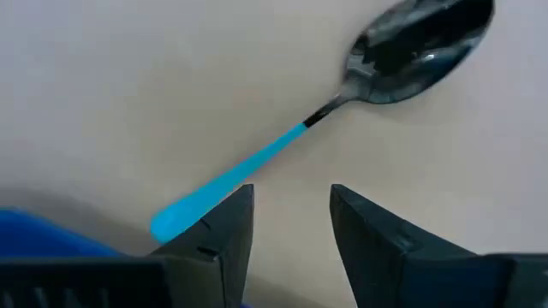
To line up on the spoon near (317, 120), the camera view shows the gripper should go up.
